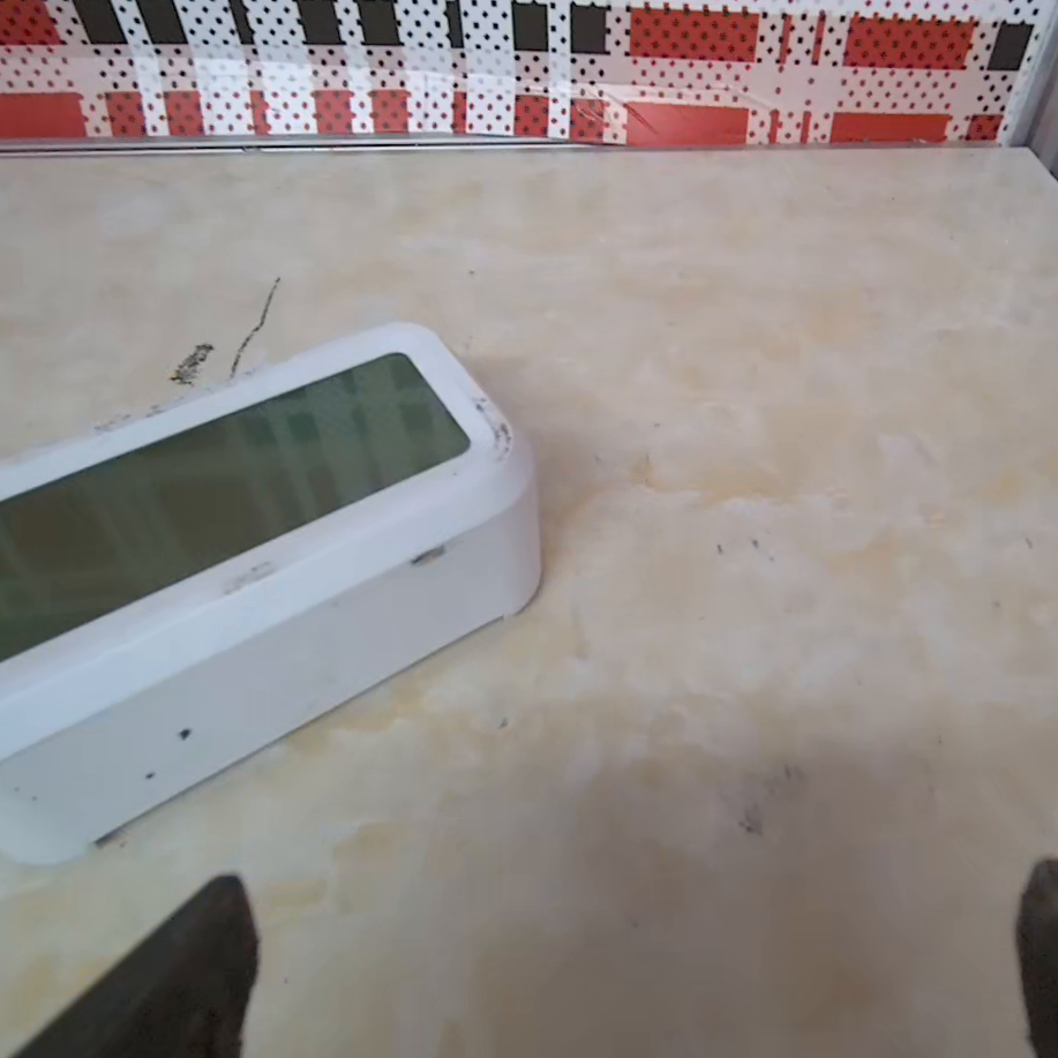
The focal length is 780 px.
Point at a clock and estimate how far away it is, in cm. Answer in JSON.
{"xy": [202, 583], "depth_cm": 15.6}
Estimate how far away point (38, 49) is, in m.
0.40
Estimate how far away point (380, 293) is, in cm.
30.6
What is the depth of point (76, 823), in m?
0.16
